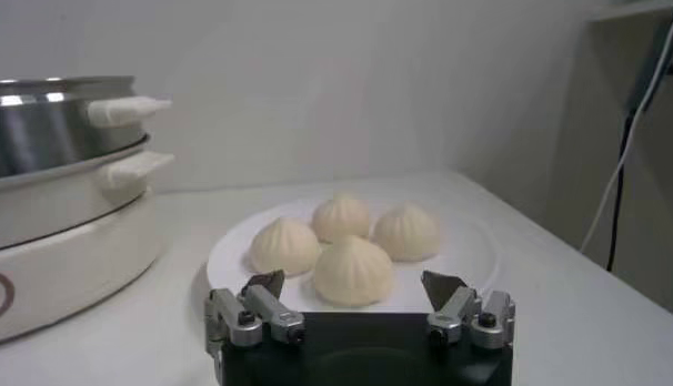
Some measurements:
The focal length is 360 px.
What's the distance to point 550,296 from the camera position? 36.8 centimetres.
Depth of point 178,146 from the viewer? 68.8 centimetres.
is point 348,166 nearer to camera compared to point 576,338 No.
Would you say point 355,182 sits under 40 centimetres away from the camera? No.
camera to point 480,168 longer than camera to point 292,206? Yes.
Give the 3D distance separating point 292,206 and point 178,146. 29.2 centimetres.
